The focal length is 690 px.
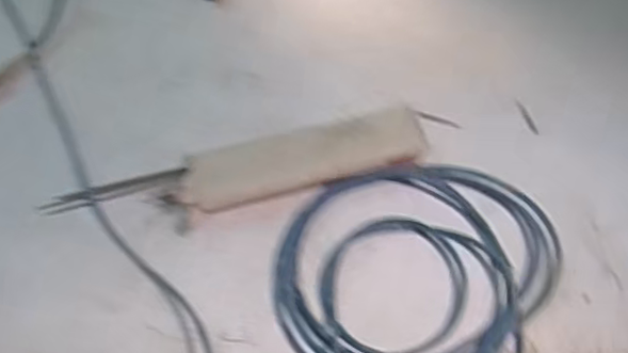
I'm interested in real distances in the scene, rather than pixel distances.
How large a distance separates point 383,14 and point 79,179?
1.699 ft

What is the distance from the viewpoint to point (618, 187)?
3.061 ft

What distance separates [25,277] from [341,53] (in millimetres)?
570

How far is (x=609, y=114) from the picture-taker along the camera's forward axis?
96.3cm

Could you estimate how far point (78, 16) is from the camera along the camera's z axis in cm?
104.6

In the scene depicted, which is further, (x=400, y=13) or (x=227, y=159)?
(x=400, y=13)

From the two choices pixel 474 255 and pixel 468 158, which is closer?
pixel 474 255

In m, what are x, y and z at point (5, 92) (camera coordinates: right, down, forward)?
(-0.459, -0.125, 0.997)

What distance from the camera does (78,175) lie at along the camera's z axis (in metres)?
0.931

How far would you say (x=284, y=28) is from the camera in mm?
1091

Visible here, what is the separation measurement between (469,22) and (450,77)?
83mm

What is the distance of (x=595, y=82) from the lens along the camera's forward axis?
0.983 m

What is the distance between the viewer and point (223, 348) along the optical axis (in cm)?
81.4

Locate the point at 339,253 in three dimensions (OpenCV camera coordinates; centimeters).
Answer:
(3.0, 10.1, 89.4)

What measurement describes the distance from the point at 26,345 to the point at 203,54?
50.3 centimetres

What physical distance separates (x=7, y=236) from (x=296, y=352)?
1.350ft

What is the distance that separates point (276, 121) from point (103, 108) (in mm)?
257

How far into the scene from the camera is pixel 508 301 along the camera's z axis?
867 mm

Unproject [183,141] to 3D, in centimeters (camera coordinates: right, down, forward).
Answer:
(-19.4, -5.0, 100.9)

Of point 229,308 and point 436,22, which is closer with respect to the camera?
point 229,308

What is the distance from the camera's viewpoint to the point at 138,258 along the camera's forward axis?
86.8cm
